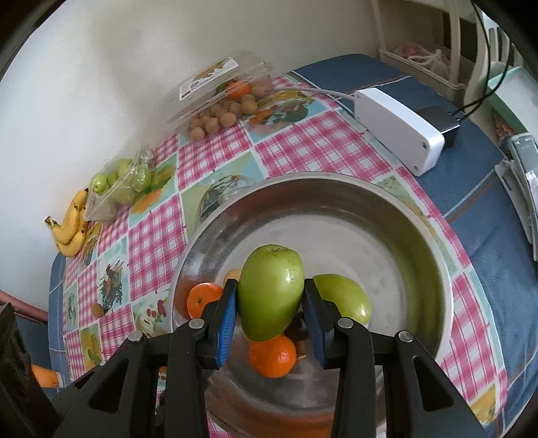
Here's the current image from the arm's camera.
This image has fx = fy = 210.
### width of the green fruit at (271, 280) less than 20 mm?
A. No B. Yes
A.

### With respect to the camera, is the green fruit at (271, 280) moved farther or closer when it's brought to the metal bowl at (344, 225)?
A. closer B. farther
B.

